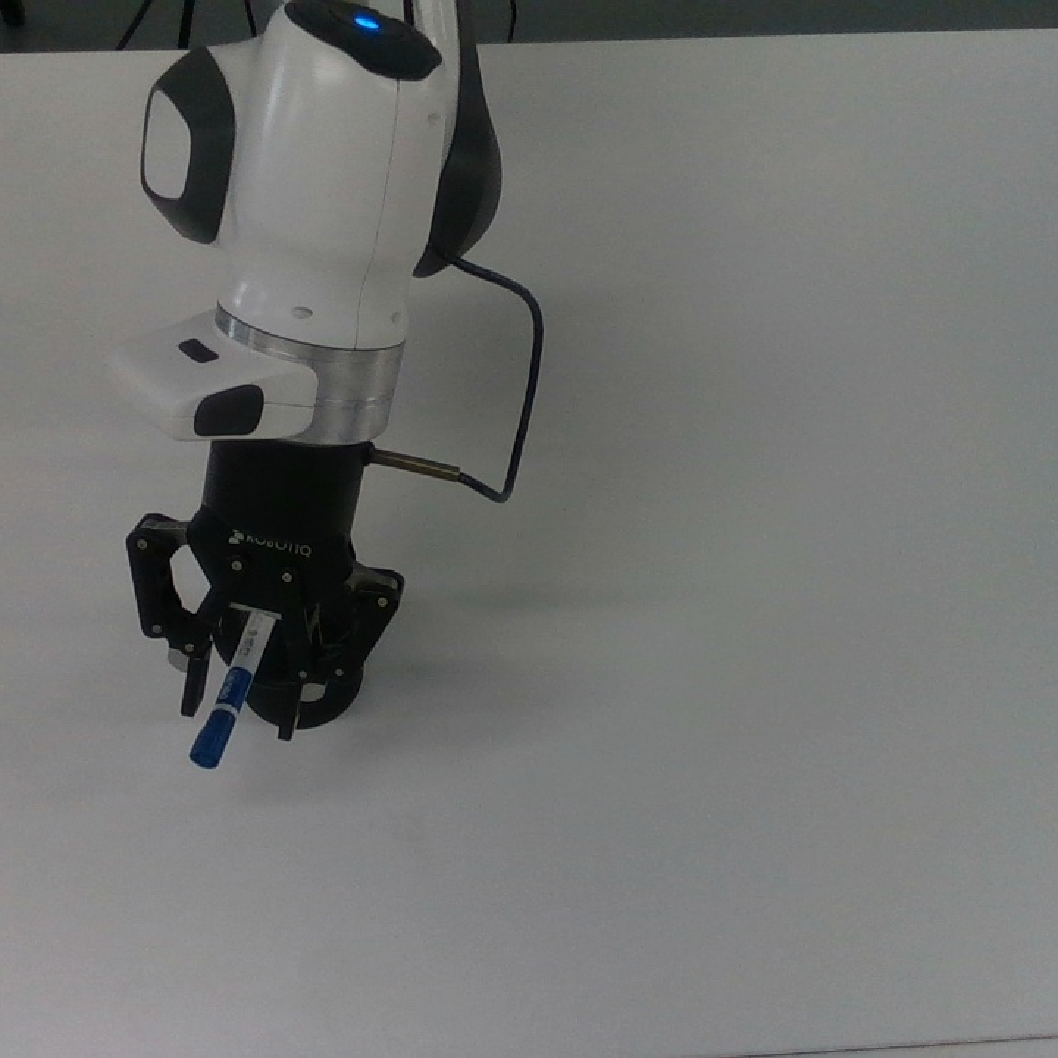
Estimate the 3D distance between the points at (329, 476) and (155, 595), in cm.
12.0
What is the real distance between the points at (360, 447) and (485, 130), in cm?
17.8
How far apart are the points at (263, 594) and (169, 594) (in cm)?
5.9
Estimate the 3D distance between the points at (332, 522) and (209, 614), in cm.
8.6
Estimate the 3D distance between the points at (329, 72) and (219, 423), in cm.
15.1
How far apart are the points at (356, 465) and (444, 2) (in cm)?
24.5
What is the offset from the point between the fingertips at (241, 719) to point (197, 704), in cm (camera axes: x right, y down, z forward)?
-2.2, -0.9, -0.5
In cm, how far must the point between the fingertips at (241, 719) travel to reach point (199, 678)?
3.6
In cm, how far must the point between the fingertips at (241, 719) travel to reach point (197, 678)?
3.7
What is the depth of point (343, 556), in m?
0.643
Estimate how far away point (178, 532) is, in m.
0.650
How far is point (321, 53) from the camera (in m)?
0.525
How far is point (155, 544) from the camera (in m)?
0.646
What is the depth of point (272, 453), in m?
0.595
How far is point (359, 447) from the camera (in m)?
0.623
